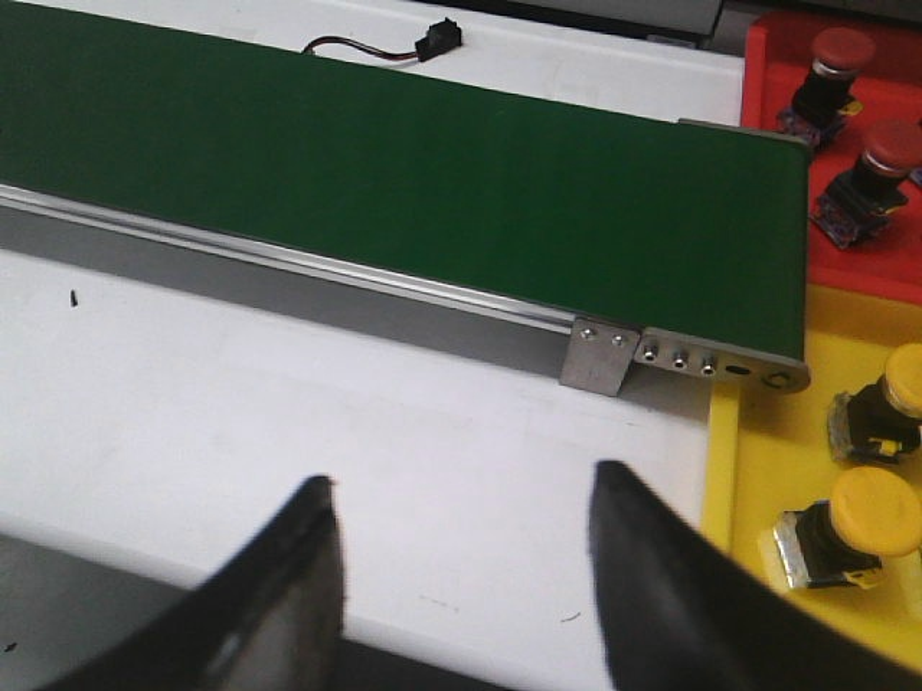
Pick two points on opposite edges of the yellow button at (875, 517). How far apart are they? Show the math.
Actual size ≈ 3.5 cm
Opposite edges: (875, 468), (875, 553)
Size in the image = 553 − 468 = 85 px
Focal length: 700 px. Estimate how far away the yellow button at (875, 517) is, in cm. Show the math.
Depth = focal length × actual size / size in the image = 700 × 3.5 / 85 = 28.8 cm
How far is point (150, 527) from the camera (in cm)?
36.6
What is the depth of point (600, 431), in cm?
39.3
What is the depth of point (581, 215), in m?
0.385
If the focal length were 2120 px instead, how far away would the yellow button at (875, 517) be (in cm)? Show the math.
Depth = focal length × actual size / size in the image = 2120 × 3.5 / 85 = 87.3 cm
